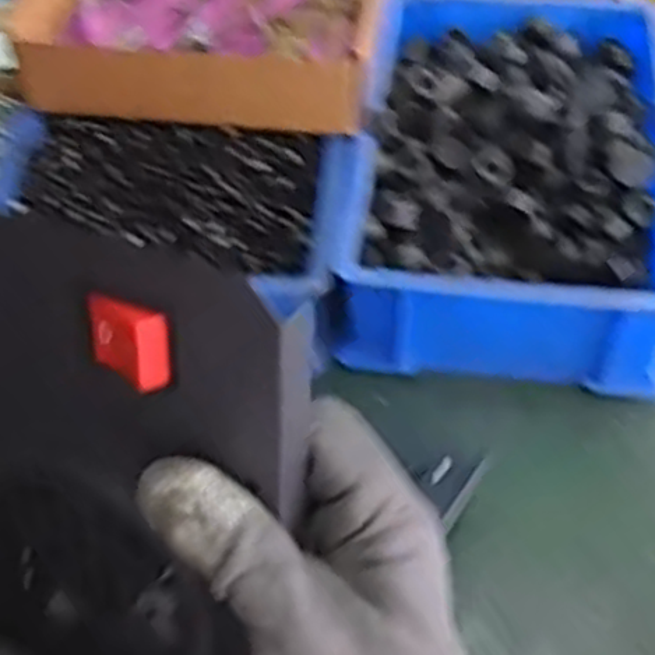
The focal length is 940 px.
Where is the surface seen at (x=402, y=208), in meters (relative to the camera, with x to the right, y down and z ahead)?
(0.044, -0.069, 0.548)

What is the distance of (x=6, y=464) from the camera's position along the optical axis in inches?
11.87

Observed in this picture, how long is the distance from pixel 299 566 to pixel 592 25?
0.571 meters

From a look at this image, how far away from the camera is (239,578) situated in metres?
0.236

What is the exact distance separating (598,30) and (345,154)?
0.244 meters

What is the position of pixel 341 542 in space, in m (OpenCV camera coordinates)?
(0.004, 0.058, 0.252)

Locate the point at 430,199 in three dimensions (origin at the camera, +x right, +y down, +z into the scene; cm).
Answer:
(6.0, -7.4, 54.6)

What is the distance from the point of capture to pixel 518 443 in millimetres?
532

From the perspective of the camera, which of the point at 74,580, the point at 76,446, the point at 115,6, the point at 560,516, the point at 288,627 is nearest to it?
the point at 288,627

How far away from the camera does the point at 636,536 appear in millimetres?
493

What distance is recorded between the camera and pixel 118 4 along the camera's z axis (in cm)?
65.4

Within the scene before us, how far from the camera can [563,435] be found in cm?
53.8

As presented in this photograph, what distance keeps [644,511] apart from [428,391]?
13.8cm

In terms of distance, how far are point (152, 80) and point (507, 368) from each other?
0.279 m

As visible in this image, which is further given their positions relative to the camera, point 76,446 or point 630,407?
point 630,407

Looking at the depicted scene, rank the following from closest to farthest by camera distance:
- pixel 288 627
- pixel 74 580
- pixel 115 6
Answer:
pixel 288 627 < pixel 74 580 < pixel 115 6

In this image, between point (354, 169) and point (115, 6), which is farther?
point (115, 6)

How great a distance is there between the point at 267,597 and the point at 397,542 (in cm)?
3.8

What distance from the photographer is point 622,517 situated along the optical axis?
0.501 metres

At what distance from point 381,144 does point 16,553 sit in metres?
0.349

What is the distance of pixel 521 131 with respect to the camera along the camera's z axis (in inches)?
23.43

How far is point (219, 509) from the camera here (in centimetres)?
23.9

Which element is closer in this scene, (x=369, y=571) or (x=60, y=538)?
(x=369, y=571)
